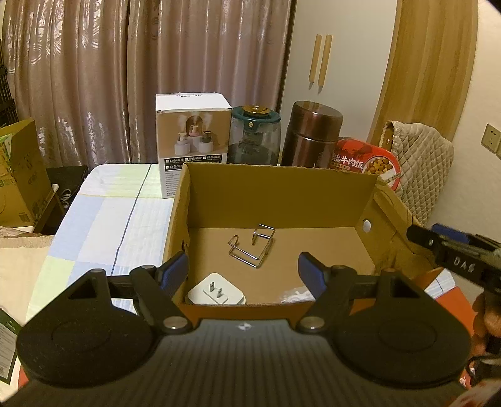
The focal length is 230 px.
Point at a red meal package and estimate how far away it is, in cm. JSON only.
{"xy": [355, 156], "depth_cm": 51.3}
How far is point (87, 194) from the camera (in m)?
0.427
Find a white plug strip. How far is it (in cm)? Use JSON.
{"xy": [214, 290], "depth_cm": 29.4}
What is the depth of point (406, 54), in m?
0.442
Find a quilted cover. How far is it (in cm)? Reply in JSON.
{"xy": [425, 156], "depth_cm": 59.9}
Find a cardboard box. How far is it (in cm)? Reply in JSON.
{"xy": [192, 122], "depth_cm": 37.7}
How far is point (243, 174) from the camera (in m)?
0.344
